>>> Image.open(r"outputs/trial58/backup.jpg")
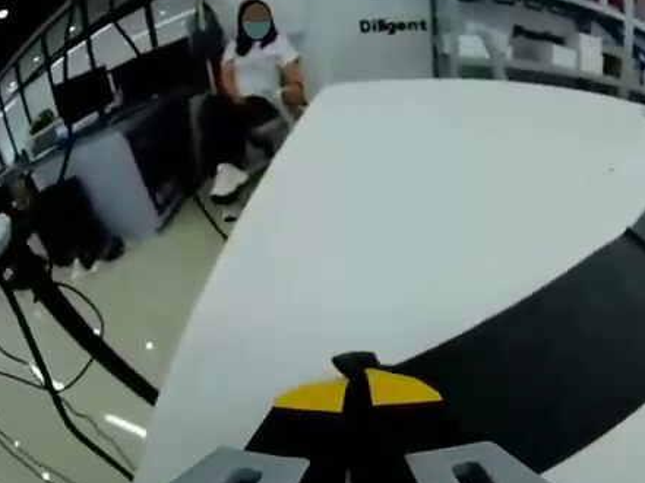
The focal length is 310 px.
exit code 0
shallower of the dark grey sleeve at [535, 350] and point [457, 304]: dark grey sleeve at [535, 350]
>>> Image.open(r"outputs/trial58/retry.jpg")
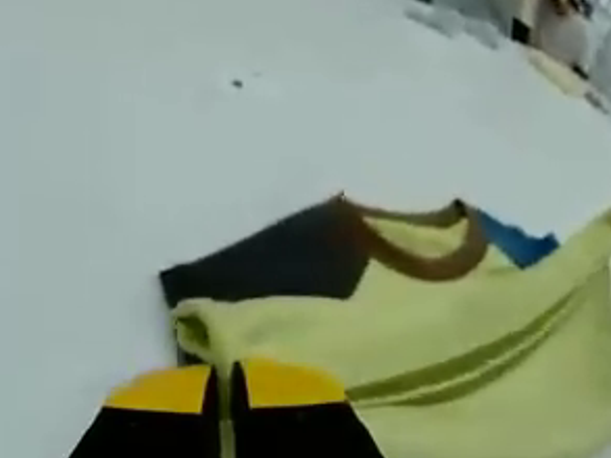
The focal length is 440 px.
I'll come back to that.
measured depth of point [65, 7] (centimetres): 33.6
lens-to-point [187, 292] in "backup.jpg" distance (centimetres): 136.3
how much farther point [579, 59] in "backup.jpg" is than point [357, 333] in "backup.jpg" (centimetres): 115.6
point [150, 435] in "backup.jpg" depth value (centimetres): 14.3
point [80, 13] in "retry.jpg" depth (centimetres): 33.5
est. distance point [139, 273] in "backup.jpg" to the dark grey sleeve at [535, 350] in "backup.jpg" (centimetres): 181.0
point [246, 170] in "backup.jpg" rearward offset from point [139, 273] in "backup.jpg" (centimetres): 23.4
